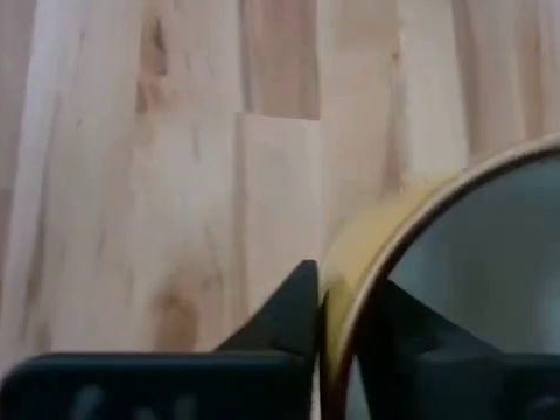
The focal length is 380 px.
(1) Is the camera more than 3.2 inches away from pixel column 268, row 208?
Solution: yes
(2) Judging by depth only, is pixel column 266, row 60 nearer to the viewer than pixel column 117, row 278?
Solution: no
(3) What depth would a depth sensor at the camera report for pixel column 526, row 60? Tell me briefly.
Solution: Its depth is about 9.1 inches.
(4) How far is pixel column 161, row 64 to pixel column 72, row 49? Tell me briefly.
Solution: 1.5 inches or so.
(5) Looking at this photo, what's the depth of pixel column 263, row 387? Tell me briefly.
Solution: The depth is 1.4 inches.
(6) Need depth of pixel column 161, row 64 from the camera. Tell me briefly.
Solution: The camera is 7.2 inches from pixel column 161, row 64.
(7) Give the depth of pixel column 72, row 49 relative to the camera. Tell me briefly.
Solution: The depth is 6.9 inches.
